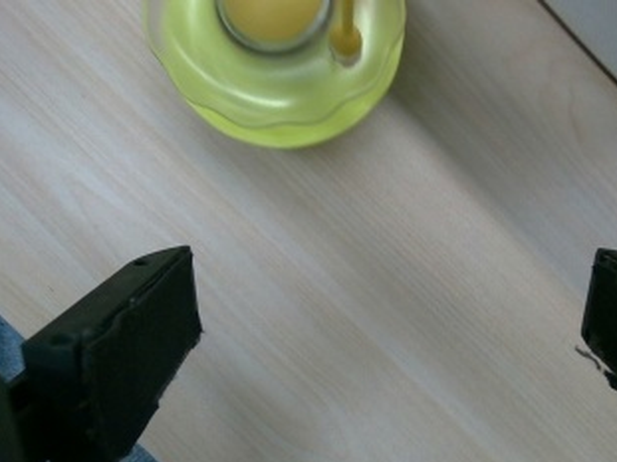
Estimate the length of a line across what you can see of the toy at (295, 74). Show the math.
True size ~ 7.5 cm
Endpoints: (169, 74), (395, 74)
Apparent size = 395 - 169 = 226 px
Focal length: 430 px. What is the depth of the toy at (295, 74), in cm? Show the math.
Distance from the camera = focal length * true size / apparent size = 430 * 7.5 / 226 = 14.3 cm
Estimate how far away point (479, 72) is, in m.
0.195
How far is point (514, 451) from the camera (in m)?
0.204
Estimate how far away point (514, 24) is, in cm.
19.5
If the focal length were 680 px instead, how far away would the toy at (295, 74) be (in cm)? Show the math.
Distance from the camera = focal length * true size / apparent size = 680 * 7.5 / 226 = 22.6 cm
